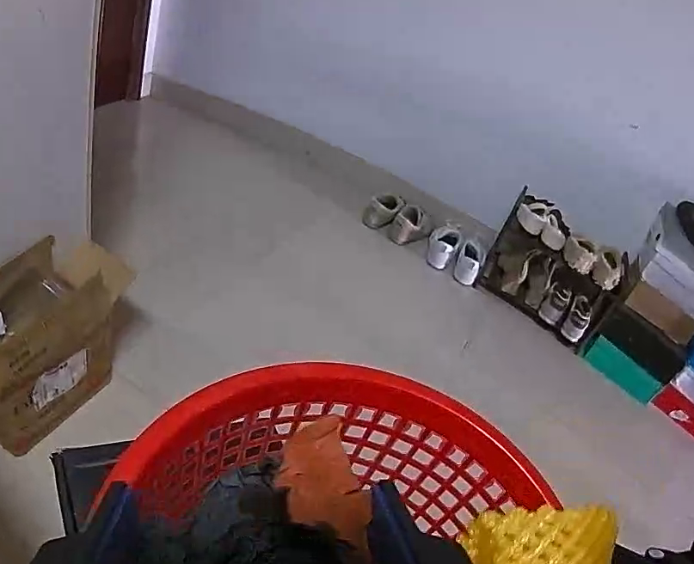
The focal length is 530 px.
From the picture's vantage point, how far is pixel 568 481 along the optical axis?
111.3 centimetres

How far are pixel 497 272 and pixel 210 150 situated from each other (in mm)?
1031

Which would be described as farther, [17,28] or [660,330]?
[660,330]

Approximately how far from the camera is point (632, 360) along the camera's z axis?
141.5 centimetres

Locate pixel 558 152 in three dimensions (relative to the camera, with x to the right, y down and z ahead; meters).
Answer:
(0.666, -0.415, 1.533)

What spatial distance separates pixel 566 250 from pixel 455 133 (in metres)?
0.516

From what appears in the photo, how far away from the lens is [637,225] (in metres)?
1.509

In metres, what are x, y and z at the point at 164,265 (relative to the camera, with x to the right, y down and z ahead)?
(-0.442, -0.048, 1.246)

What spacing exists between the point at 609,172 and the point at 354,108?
863 millimetres

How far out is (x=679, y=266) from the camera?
1.284 meters

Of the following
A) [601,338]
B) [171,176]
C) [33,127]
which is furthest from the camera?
[171,176]

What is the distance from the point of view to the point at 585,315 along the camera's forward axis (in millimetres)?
1459

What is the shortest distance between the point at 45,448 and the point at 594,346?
144.2cm

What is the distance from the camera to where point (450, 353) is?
1.318 m

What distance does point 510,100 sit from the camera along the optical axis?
5.012ft

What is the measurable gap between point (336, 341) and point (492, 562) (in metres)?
1.077

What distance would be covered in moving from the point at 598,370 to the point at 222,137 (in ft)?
4.914

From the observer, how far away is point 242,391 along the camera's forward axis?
0.663 ft

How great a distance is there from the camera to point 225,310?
1189 millimetres

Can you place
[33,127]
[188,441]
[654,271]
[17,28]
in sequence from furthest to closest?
[654,271], [33,127], [17,28], [188,441]

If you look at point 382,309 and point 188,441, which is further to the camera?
point 382,309

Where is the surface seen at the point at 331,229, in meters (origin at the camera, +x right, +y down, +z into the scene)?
(-0.043, -0.155, 1.578)

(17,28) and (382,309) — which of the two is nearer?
(17,28)
